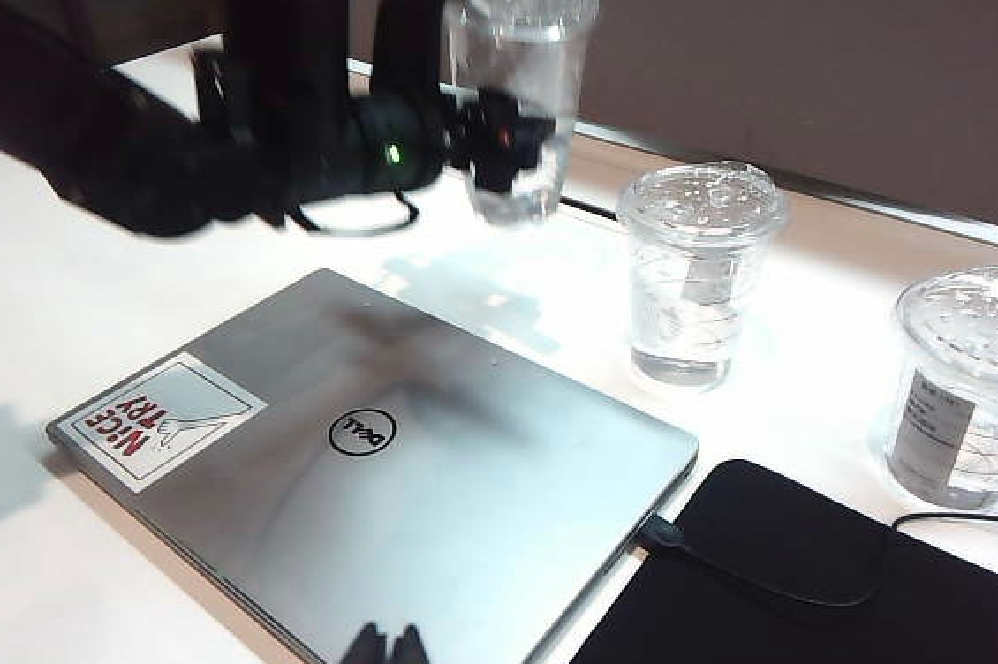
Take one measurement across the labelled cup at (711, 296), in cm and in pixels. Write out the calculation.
Real size ≈ 13.6 cm
Endpoints: (697, 164), (720, 378)
Size in pixels = sqrt((720 - 697)^2 + (378 - 164)^2) = 215 px
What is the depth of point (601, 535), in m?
0.41
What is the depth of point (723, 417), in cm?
50.2
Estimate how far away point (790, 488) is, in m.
0.45
